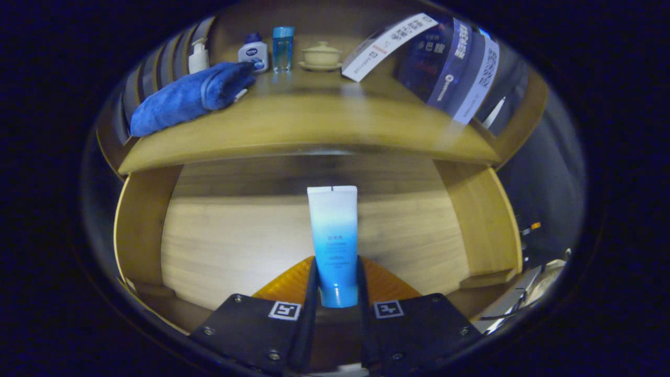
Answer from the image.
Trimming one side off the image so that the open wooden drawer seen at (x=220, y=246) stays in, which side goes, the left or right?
Right
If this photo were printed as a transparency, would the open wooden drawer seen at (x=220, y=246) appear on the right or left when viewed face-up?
Left
